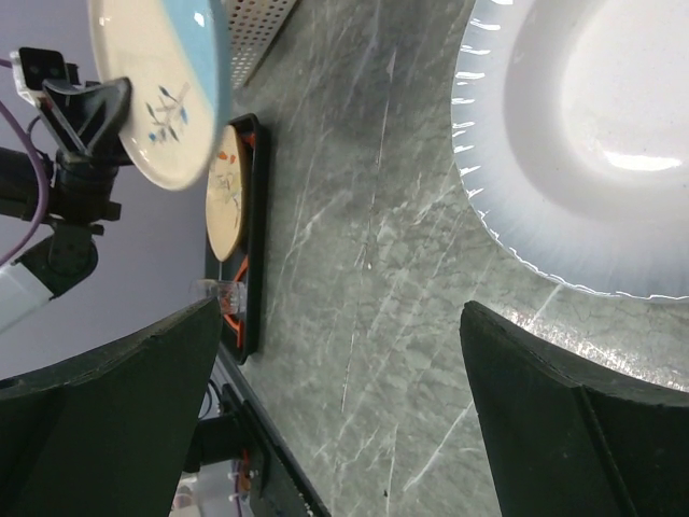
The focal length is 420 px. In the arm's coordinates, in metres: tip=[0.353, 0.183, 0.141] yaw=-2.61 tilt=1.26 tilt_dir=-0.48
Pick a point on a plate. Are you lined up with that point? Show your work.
Plate: at (571, 105)
Going straight down, the gripper lands at: (557, 300)
Gap right in the picture ≈ 0.019 m
Gap up in the picture ≈ 0.093 m
Picture right, in the arm's axes = (cos(yaw), sin(yaw)) = (cos(-2.61), sin(-2.61)) = (-0.862, -0.507)
Picture up, in the arm's axes = (-sin(yaw), cos(yaw)) = (0.507, -0.862)
Move = gap right * picture right + gap up * picture up = 0.019 * (-0.862, -0.507) + 0.093 * (0.507, -0.862) = (0.031, -0.090) m
New position = tip + move = (0.353, 0.183) + (0.031, -0.090) = (0.384, 0.093) m
Length of the move = sqrt(0.031^2 + (-0.090)^2) = 0.095 m
Lined up (within 0.02 m)? 0.095 >= 0.02, so no
